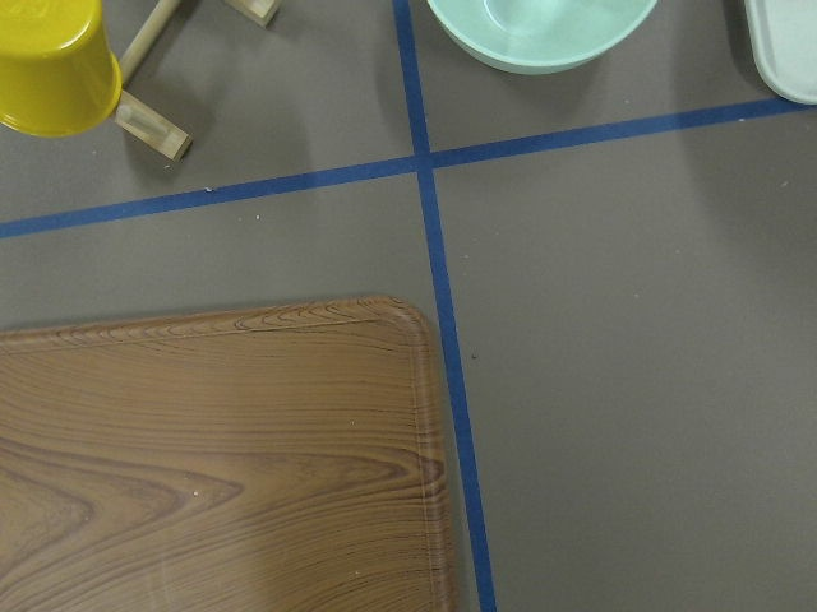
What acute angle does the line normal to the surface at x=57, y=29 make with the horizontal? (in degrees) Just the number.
61
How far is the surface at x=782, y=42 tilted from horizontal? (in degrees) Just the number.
3
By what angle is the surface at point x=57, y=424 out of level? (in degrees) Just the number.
0
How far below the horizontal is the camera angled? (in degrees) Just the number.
86
